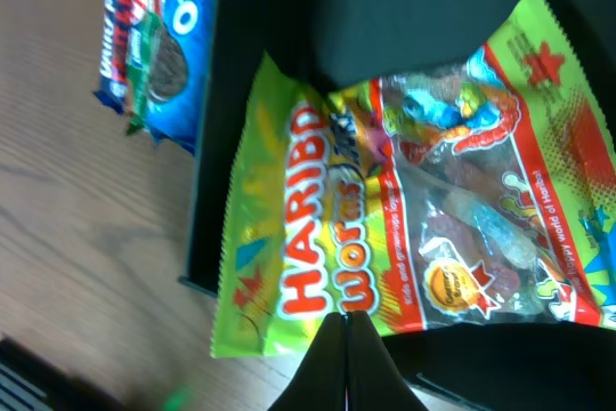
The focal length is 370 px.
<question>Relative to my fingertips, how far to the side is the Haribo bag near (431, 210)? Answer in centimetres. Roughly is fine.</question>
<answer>4 centimetres right.</answer>
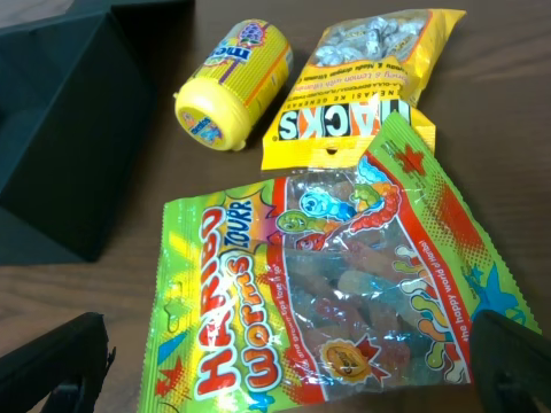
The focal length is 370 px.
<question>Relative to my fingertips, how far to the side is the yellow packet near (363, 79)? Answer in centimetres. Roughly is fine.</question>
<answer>5 centimetres right.</answer>
